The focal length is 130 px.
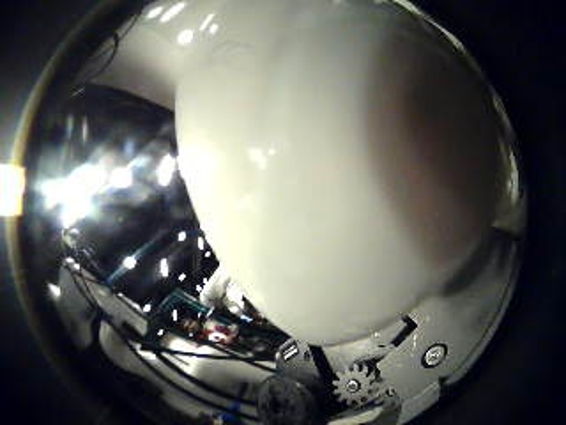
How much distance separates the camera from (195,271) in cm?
439.9

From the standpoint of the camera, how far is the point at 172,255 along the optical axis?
321.1 cm

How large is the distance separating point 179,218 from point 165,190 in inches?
39.20

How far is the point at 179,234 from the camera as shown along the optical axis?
3369 millimetres

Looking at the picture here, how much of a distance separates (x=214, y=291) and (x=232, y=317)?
147 mm

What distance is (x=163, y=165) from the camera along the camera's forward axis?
203.5 cm

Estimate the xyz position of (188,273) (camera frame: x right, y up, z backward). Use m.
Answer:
(-3.428, -2.350, -4.001)

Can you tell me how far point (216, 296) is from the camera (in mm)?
464

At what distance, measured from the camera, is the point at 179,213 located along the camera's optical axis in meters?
3.225

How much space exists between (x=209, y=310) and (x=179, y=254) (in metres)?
4.288

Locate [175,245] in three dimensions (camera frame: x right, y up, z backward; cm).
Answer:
(-318.1, -106.8, -330.0)

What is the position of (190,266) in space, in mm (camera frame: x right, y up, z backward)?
(-3341, -2075, -4068)

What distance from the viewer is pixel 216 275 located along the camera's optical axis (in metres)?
0.519

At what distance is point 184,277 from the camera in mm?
3848

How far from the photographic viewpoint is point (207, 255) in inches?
206.35
